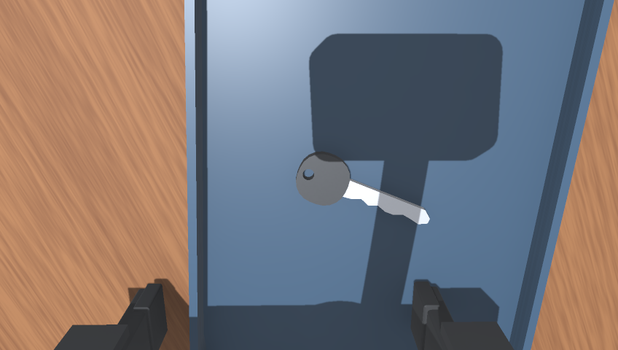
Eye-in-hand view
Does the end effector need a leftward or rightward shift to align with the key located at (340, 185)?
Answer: right
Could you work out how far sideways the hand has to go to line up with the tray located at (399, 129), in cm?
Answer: 3.9 cm right
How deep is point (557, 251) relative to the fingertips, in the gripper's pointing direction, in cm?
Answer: 0.5 cm
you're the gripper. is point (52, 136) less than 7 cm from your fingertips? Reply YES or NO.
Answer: NO
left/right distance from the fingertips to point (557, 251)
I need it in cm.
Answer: 10.3 cm right
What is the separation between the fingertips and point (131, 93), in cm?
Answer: 9.7 cm
